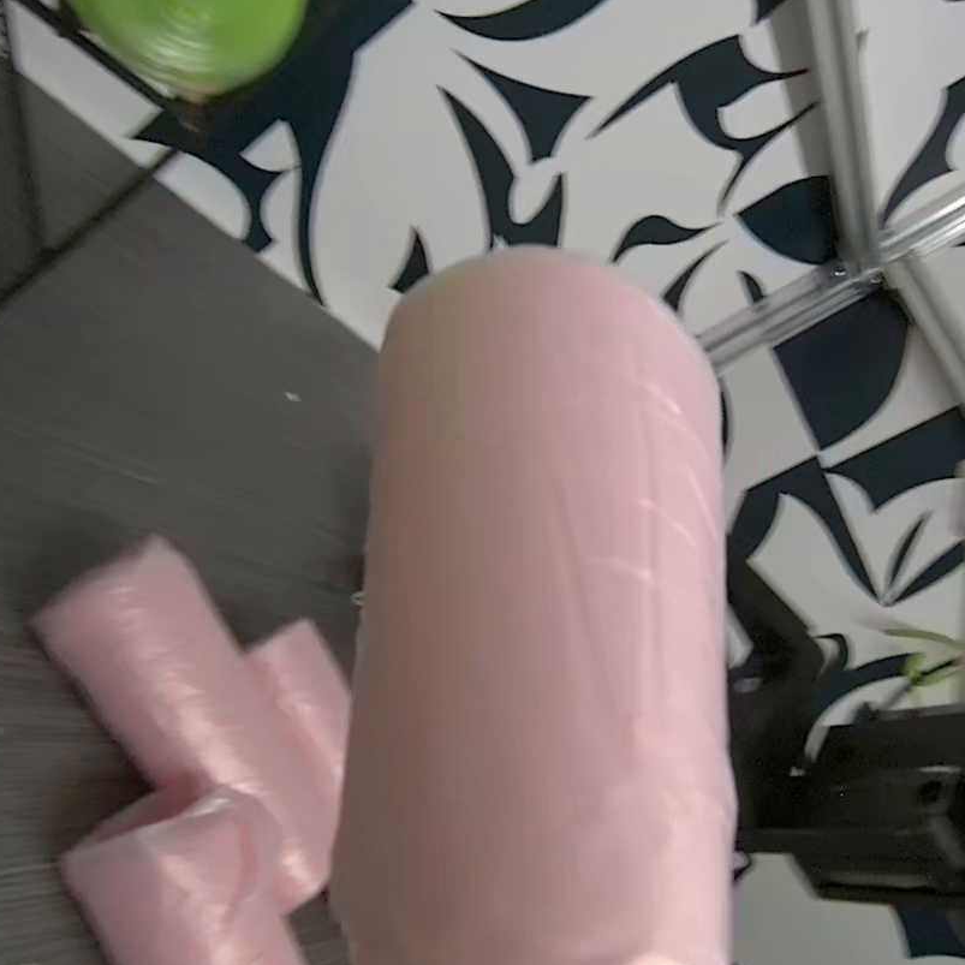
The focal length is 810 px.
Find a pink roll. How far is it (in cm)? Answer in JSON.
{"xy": [540, 791], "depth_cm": 7.1}
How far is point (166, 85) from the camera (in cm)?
19.4
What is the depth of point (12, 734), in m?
0.271
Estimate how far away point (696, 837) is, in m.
0.077
